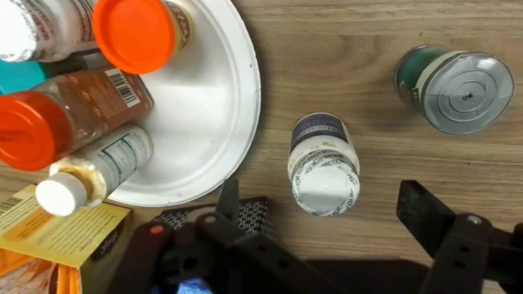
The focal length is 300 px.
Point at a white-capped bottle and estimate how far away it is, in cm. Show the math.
Location: (324, 163)
Edges: (287, 165), (359, 163)
Size in pixels = √((359 - 287)² + (165 - 163)²) = 72 px
Actual size ≈ 4.3 cm
Distance from the camera = focal length · actual size / size in pixels = 300 · 4.3 / 72 = 17.9 cm
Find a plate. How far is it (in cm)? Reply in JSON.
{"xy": [196, 106], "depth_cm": 25.6}
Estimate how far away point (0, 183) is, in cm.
32.2
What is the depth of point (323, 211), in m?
0.174
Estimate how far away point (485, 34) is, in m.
0.206
